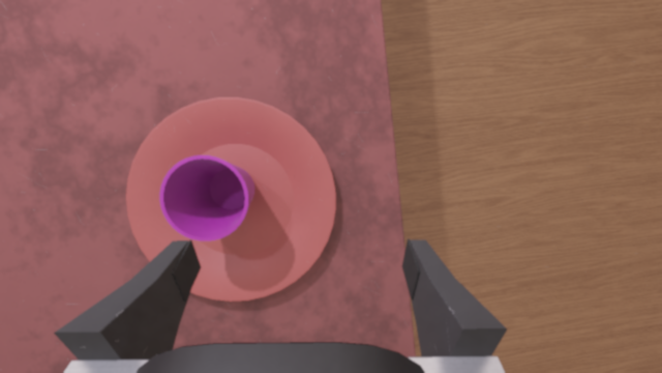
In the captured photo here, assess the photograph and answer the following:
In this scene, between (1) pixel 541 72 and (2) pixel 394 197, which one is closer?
(2) pixel 394 197

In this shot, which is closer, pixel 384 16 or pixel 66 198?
pixel 66 198

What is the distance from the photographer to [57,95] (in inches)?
12.81

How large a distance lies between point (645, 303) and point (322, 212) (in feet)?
5.554

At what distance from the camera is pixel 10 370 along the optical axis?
0.351 m

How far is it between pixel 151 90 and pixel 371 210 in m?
0.290

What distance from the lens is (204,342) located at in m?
0.362

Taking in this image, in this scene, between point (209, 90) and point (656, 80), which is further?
point (656, 80)

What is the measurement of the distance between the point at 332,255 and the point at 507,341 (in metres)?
1.264

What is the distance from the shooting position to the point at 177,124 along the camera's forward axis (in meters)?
0.319

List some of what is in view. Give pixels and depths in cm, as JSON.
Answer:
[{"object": "cup", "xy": [206, 197], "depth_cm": 32.6}, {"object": "plate", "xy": [274, 212], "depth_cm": 34.8}]

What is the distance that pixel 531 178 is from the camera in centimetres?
116.2

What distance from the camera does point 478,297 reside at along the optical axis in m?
1.196

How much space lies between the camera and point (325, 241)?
1.110 ft

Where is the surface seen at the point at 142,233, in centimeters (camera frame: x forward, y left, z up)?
(32.6, 21.1, -5.3)

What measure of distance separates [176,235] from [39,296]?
0.589 feet

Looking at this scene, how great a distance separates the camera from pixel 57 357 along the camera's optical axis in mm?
353

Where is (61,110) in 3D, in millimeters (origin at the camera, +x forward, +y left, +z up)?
(327, 301, 85)
